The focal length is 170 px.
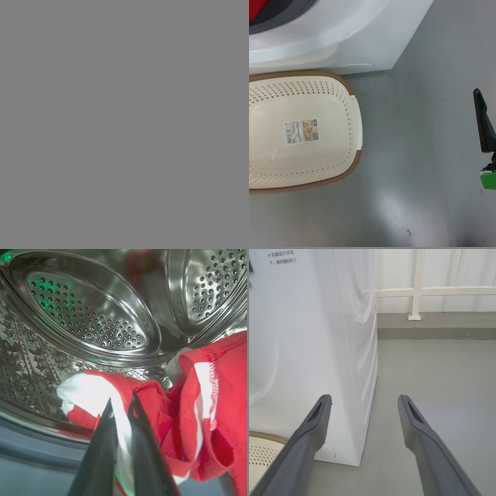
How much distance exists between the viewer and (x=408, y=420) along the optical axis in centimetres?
8.6

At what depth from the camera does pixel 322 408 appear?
0.089m

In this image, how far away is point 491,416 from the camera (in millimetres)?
568

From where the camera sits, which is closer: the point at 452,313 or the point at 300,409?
the point at 300,409

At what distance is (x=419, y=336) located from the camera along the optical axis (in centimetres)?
103.9

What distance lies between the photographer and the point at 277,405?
0.302 metres

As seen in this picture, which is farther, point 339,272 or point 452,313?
point 452,313

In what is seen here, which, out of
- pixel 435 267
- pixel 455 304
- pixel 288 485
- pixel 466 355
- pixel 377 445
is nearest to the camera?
pixel 288 485

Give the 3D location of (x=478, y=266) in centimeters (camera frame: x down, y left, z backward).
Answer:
(-57.3, -57.1, -97.8)

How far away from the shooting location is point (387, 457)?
465 mm

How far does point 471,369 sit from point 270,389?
800 mm

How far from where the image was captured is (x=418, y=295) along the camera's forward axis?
1045mm

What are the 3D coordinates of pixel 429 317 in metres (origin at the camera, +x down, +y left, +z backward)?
(-0.348, -0.358, -1.128)

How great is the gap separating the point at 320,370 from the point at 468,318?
111.2 cm

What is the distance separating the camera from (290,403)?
29.2 centimetres

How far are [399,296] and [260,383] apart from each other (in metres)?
0.982

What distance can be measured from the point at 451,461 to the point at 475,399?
0.671m

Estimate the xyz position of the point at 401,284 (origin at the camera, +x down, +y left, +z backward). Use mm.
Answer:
(-530, -171, -1075)

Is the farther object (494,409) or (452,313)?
(452,313)

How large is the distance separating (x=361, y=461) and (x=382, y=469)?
6.3 centimetres

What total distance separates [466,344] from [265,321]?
99.2 cm

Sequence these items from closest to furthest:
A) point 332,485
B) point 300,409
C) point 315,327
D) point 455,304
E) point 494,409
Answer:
point 315,327
point 300,409
point 332,485
point 494,409
point 455,304

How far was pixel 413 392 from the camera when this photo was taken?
680 millimetres
